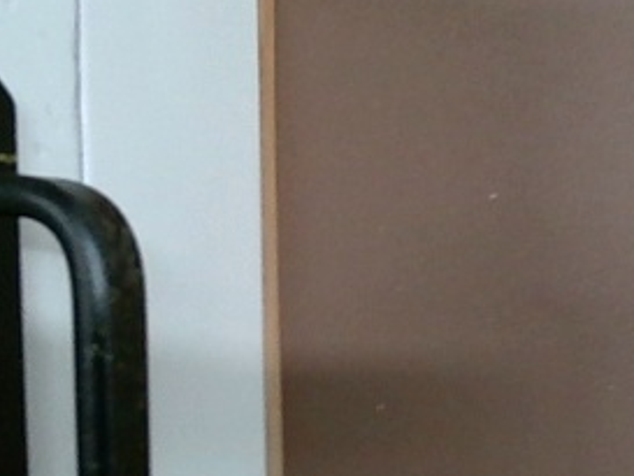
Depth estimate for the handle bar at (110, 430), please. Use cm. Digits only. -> 14.1
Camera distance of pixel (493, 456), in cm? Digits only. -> 28.4
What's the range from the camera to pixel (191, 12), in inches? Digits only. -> 9.9
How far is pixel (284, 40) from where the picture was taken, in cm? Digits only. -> 30.9
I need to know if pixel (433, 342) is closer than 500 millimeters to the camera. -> Yes.
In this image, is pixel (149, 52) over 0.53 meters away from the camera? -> No.
